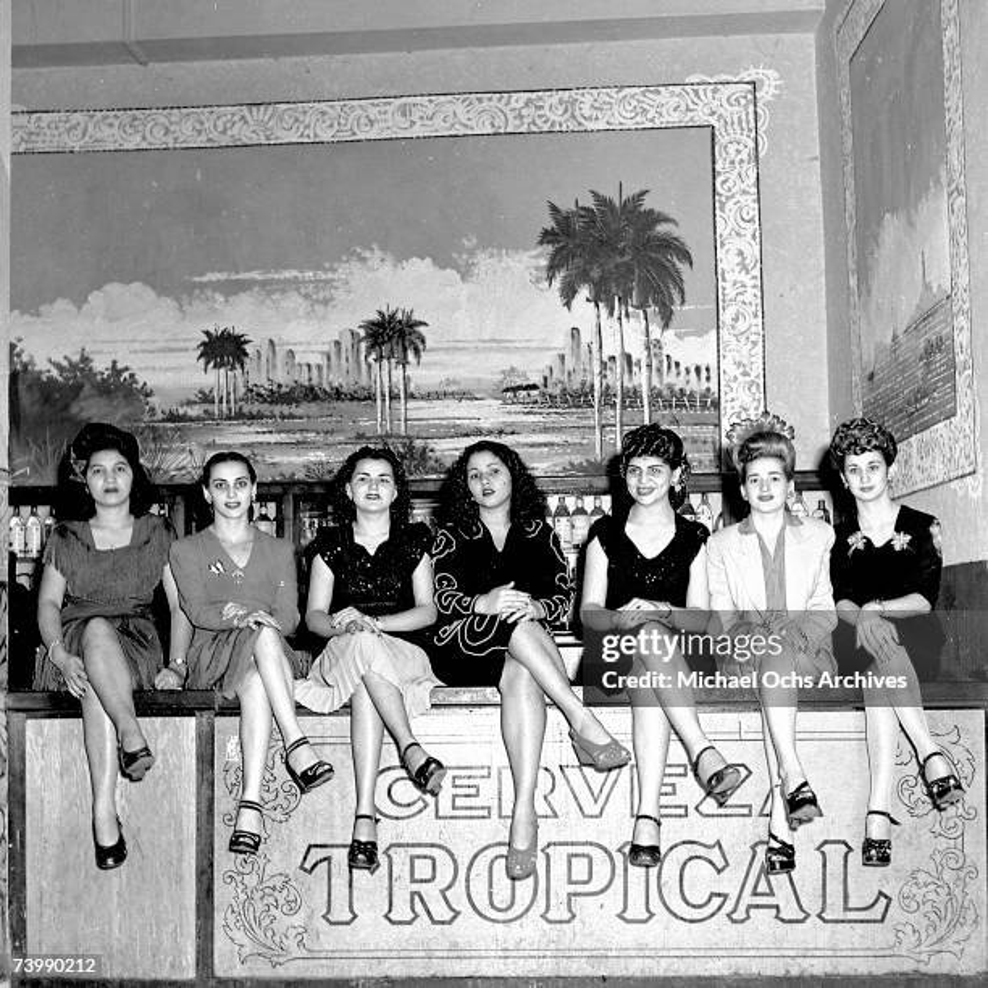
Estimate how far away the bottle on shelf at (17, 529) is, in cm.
586.7
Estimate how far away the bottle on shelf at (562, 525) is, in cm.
594.5
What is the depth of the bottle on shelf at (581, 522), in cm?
594.9
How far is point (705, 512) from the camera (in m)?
5.879
